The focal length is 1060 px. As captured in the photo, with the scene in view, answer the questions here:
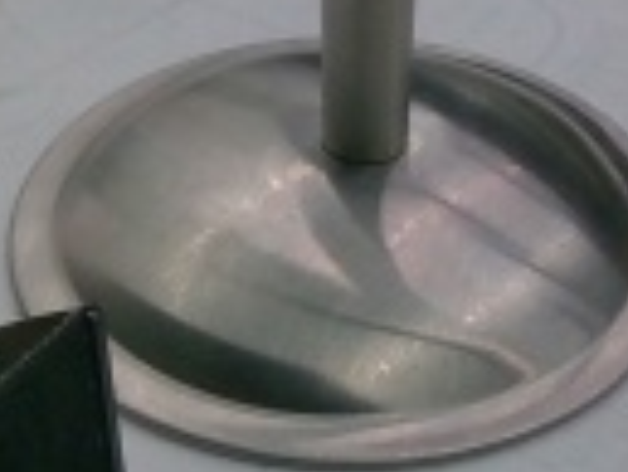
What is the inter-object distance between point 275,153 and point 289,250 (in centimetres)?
3.3

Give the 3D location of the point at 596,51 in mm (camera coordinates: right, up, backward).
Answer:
(83, 55, -305)

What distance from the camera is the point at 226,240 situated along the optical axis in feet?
0.763

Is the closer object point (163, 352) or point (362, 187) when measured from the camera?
point (163, 352)

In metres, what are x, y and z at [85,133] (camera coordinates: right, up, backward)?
(-0.052, 0.024, -0.264)

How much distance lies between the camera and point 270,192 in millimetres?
244

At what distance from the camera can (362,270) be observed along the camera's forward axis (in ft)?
0.739

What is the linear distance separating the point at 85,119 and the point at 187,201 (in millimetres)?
44

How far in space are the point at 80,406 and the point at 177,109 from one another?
181mm

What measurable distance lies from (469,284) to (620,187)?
53mm

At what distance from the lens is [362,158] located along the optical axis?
236 millimetres

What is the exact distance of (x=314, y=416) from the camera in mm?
195

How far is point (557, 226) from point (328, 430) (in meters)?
0.079

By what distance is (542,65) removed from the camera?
0.297m

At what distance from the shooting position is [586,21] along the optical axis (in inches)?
12.52

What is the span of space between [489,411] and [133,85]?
13.5cm

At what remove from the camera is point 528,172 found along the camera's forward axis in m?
0.253

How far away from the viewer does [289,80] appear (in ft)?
0.917

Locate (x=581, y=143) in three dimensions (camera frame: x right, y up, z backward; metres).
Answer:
(0.068, 0.024, -0.262)
